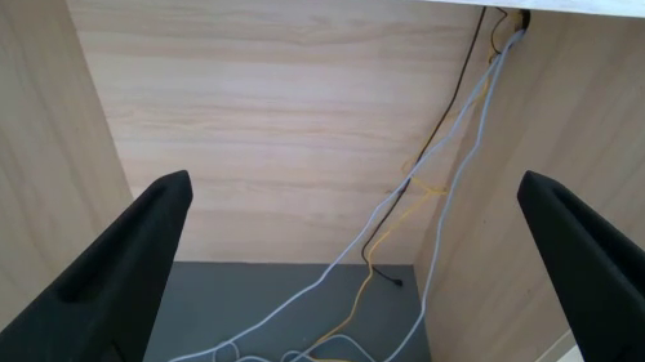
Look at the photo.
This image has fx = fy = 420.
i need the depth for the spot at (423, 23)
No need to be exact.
Depth: 73 centimeters.
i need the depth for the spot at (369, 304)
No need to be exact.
Depth: 109 centimeters.
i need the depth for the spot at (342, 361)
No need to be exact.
Depth: 100 centimeters.
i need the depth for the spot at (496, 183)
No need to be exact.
Depth: 76 centimeters.
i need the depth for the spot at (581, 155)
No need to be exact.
Depth: 55 centimeters.
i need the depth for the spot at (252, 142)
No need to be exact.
Depth: 89 centimeters.
